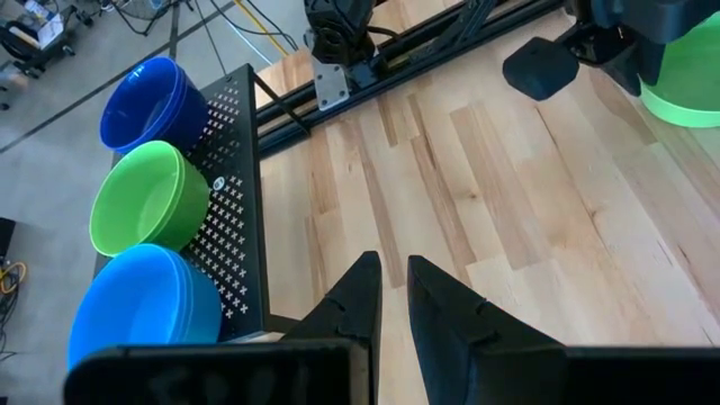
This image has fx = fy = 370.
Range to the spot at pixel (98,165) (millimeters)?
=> Approximately 2542 millimeters
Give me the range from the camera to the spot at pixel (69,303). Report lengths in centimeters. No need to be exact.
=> Approximately 209 centimeters
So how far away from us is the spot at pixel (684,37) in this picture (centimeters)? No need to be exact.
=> Approximately 37 centimeters
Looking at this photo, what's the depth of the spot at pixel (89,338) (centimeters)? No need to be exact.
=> Approximately 32 centimeters
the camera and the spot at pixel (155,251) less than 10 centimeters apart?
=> No
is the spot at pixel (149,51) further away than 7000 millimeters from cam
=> No
